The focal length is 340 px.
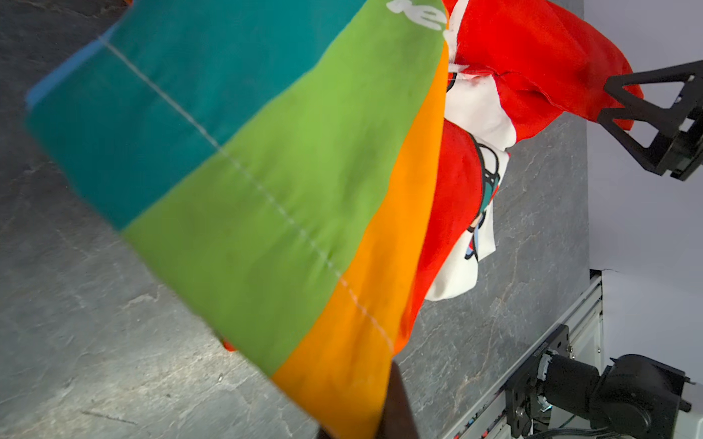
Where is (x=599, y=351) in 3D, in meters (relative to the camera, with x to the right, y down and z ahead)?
(0.492, 0.243, 0.673)

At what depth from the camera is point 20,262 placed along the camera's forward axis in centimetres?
14.2

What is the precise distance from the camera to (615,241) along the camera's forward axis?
64.6 centimetres

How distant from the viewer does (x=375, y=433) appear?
0.07m

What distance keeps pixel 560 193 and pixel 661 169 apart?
185 mm

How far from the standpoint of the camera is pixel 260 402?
21.6 centimetres

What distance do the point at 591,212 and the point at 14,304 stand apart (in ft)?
2.65

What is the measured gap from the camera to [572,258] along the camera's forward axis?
22.25 inches

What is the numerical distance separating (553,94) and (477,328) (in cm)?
24.3

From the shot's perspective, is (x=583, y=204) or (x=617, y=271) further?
(x=617, y=271)

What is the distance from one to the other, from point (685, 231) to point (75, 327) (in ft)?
2.67

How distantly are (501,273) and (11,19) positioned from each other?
43.8 cm

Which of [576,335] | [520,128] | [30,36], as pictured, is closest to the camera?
[30,36]

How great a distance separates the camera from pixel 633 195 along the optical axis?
1.990ft

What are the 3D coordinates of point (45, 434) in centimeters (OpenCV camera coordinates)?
(-13.0, 8.5, 15.3)

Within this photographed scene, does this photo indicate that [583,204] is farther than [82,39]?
Yes

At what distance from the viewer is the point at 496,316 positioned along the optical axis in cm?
40.3

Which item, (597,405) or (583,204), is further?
(583,204)

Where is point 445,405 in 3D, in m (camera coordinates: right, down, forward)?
(0.094, 0.171, 0.344)

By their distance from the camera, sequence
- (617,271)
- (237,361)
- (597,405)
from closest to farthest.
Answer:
(237,361) < (597,405) < (617,271)

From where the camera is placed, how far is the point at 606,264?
66.9cm

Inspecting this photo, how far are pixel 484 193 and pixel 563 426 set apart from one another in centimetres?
45.5

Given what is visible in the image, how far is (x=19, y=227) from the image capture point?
14.1cm
